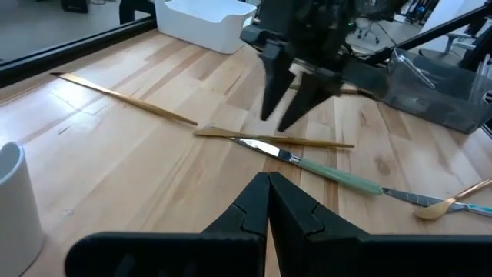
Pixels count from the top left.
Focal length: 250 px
Q: With x counting up from the image's left edge, would assigning the pale green handle's x to the silver blade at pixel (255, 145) by mistake give an x that is too large or too small?
A: too large
Q: From the camera's view, can you rule out the pale green handle being to the right of the silver blade?
A: no
